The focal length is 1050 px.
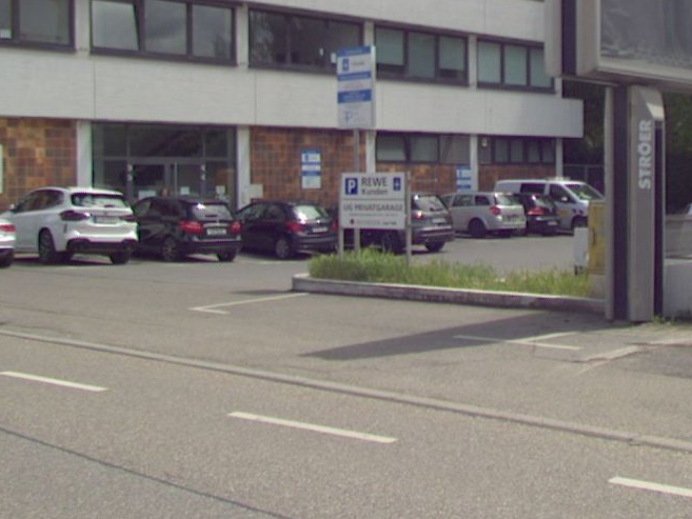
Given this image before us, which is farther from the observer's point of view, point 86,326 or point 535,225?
point 535,225

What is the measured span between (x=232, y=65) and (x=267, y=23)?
3.88 m

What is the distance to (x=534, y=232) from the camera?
34.1m

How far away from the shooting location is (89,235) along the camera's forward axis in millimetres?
22473

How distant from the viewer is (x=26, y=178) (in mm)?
27754

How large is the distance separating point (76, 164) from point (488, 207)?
12.3 metres

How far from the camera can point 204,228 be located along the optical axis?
82.1 feet

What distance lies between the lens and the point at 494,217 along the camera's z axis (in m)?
32.2

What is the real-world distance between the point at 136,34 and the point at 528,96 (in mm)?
15339

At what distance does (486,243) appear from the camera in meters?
30.9

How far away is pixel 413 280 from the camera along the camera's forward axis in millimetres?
14488

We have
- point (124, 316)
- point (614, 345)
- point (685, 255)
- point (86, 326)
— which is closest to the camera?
point (614, 345)

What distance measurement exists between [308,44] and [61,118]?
12151 millimetres

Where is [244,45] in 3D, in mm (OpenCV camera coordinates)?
(-3072, -6356, 31992)

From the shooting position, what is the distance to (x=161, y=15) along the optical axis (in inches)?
1307

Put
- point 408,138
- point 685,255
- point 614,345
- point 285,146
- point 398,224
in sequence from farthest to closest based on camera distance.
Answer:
point 408,138, point 285,146, point 398,224, point 685,255, point 614,345

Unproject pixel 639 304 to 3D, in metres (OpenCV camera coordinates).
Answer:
(3.12, 0.46, 10.99)

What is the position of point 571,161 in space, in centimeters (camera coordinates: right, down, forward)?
(1020, -428, 4679)

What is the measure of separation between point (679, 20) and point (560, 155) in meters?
31.6

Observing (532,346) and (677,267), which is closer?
(532,346)

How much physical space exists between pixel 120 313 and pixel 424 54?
95.8 feet

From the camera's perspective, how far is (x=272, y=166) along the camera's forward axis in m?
32.9

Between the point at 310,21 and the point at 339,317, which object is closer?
the point at 339,317
